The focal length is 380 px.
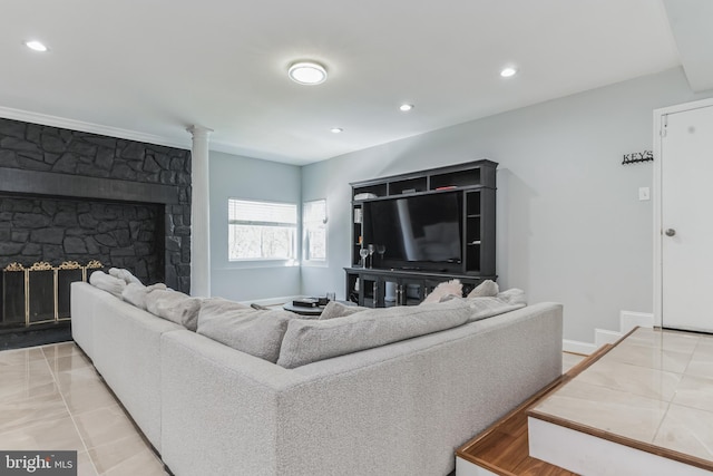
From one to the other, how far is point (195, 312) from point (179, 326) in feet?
0.34

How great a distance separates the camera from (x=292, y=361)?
120cm

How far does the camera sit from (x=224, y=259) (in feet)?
20.0

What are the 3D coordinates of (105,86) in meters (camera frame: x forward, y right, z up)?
(3.58, -2.38, 1.44)

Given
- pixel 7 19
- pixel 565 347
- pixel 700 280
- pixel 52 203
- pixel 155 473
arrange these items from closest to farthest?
pixel 155 473
pixel 7 19
pixel 700 280
pixel 565 347
pixel 52 203

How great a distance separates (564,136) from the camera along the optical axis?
3852mm

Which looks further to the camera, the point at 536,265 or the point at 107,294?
the point at 536,265

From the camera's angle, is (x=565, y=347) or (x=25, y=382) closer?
(x=25, y=382)

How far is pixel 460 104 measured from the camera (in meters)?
4.07

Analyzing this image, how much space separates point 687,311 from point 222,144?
574cm

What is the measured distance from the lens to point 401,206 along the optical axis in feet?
16.7

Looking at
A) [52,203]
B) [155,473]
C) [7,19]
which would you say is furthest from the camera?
[52,203]

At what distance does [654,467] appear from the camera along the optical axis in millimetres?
1394

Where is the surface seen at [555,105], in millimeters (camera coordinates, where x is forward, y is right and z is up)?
(3912, 2057, 1371)

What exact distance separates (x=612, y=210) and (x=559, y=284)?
0.87 metres

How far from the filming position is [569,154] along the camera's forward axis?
3809 millimetres

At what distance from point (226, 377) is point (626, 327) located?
12.0ft

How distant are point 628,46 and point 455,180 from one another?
7.21 ft

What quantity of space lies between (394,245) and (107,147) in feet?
13.0

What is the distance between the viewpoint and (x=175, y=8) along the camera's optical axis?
95.2 inches

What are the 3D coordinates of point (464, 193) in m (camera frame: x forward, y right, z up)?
(4.32, 1.23, 0.51)

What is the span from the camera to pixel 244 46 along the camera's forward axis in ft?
9.43

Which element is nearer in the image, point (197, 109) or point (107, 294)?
point (107, 294)
